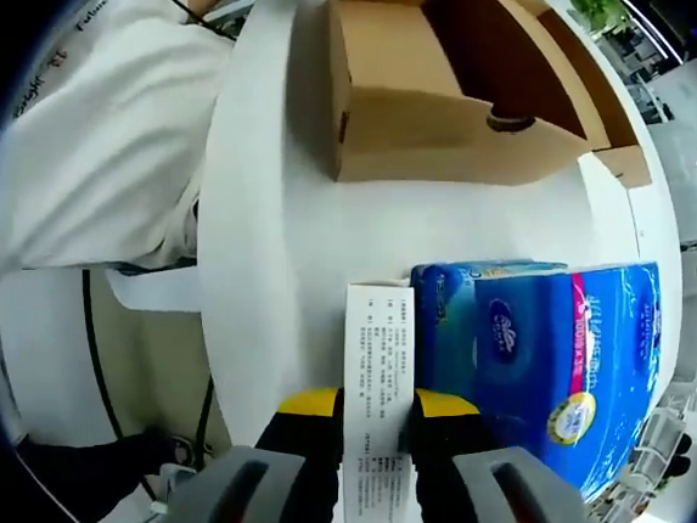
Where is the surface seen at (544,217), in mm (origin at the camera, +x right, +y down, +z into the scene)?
(181, -45, 186)

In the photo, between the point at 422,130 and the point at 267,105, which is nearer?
the point at 422,130

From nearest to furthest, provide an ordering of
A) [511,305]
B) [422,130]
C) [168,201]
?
[511,305]
[422,130]
[168,201]

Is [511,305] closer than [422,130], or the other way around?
[511,305]

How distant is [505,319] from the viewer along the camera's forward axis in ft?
0.247

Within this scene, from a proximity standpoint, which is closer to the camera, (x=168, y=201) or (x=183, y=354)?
(x=168, y=201)

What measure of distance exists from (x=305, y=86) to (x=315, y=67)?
0.093ft

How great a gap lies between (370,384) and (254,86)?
0.233 m

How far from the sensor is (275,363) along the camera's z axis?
152 millimetres

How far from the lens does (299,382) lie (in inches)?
6.00

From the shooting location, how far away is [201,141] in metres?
0.209

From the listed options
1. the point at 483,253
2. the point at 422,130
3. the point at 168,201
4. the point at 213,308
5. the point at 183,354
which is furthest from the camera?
the point at 183,354

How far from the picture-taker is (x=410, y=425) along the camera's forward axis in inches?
3.24

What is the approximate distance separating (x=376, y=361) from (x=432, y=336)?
43mm

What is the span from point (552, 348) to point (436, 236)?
0.126 m

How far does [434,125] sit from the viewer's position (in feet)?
0.338

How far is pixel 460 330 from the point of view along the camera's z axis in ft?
0.351

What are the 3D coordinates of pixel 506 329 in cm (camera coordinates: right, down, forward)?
(5.5, 2.3, 7.5)

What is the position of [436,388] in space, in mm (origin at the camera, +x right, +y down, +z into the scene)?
(43, 64, 111)

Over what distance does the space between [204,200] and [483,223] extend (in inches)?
8.17

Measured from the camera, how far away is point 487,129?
0.333ft

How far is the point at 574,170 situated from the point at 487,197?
0.551 feet

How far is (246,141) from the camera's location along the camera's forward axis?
0.166 meters
